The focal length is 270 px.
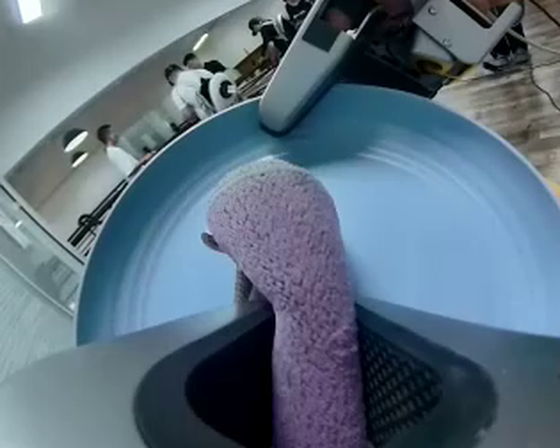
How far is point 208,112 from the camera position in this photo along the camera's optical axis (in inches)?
104.73

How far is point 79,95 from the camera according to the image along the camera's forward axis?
9.548ft

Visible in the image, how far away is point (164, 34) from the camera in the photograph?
340.6cm

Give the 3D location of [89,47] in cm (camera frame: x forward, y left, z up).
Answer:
(281.9, 274.1, 229.3)

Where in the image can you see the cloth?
(301,319)

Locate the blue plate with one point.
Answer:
(496,230)

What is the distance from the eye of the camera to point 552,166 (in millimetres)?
1038

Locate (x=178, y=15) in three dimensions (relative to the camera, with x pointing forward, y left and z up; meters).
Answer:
(3.447, 1.772, 3.324)

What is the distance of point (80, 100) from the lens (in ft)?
9.637

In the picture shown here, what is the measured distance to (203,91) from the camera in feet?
8.378

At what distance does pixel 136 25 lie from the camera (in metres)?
3.111

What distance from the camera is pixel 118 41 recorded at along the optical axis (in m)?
3.034
